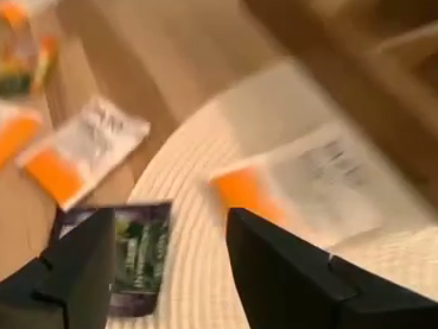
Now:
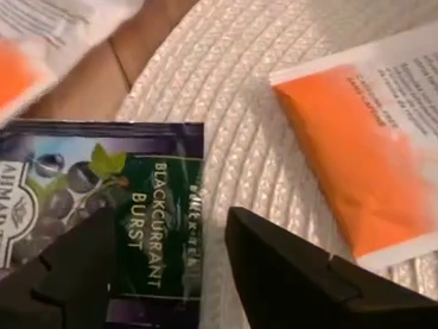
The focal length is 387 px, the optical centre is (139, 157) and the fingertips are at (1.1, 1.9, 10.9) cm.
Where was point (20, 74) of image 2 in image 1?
[77, 179]
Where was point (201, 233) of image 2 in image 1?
[164, 259]
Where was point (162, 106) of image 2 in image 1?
[152, 194]
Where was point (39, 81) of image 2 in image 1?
[87, 183]
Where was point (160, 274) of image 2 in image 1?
[141, 281]
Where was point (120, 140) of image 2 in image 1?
[127, 212]
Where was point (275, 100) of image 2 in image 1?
[213, 186]
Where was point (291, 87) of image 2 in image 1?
[221, 178]
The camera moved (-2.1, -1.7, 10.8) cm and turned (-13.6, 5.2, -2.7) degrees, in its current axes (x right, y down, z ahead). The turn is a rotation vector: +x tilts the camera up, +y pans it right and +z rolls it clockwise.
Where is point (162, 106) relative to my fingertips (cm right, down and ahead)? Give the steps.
In image 1: (152, 194)
Lens distortion: small
Corrected for the turn = (152, 194) rotated by (13.6, -5.2, 2.7) degrees = (117, 101)
Disparity in x = 117 - 162 = -45 px
Pixels from centre = 117 - 139 = -22 px
Depth = (focal length * move right - pixels from centre * move ahead) / disparity = (387 * (-2.1) - (-22) * 10.8) / (-45) = (-812.7 - (-237.6)) / (-45) = -575.1 / (-45) = 12.8 cm
Right of the camera = (x - centre x) * depth / focal length = (162 - 139) * 12.8 / 387 = 0.8 cm
Down from the camera = (y - centre y) * depth / focal length = (106 - 157) * 12.8 / 387 = -1.7 cm
Offset = (right, down, depth) - fingertips = (0.8, -1.7, 12.8) - (1.1, 1.9, 10.9) = (-0.3, -3.6, 1.9) cm
Would closing now pinch that exact spot? no
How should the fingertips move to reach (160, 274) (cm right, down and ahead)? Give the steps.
In image 1: (141, 281)
Lens distortion: small
Corrected for the turn = (141, 281) rotated by (13.6, -5.2, 2.7) degrees = (103, 185)
Disparity in y = 185 - 274 = -89 px
Pixels from centre = 185 - 157 = 28 px
Depth = (focal length * move down - pixels from centre * move ahead) / disparity = (387 * (-1.7) - 28 * 10.8) / (-89) = (-657.9 - 302.4) / (-89) = -960.3 / (-89) = 10.8 cm
Right of the camera = (x - centre x) * depth / focal length = (160 - 139) * 10.8 / 387 = 0.6 cm
Down from the camera = (y - centre y) * depth / focal length = (274 - 157) * 10.8 / 387 = 3.3 cm
Offset = (right, down, depth) - fingertips = (0.6, 3.3, 10.8) - (1.1, 1.9, 10.9) = (-0.5, 1.4, -0.1) cm
Would closing now pinch that exact spot? maybe
